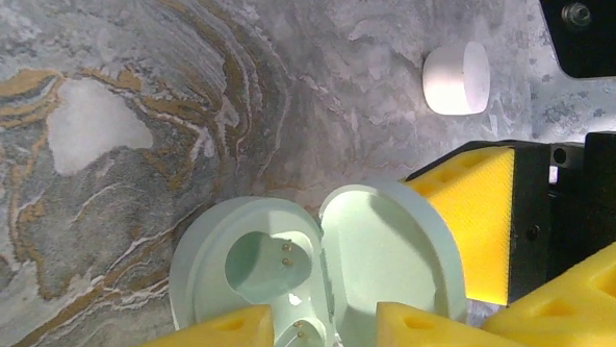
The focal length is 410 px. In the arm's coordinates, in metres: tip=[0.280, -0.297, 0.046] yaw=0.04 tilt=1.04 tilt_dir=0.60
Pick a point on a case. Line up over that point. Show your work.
Case: at (242, 270)
Where the gripper would land: (320, 325)
Error right in the picture ≈ -0.005 m
Error up in the picture ≈ 0.010 m
Picture right, in the arm's axes = (cos(yaw), sin(yaw)) = (cos(0.04), sin(0.04)) = (0.999, 0.040)
Picture up, in the arm's axes = (-sin(yaw), cos(yaw)) = (-0.040, 0.999)
Move = error right × picture right + error up × picture up = -0.005 × (0.999, 0.040) + 0.010 × (-0.040, 0.999) = (-0.005, 0.010) m
Target = tip + move = (0.280, -0.297) + (-0.005, 0.010) = (0.275, -0.287) m
Length of the move = √((-0.005)² + 0.010²) = 0.011 m
Lined up before the move (within 0.02 m)? 0.011 < 0.02, so yes
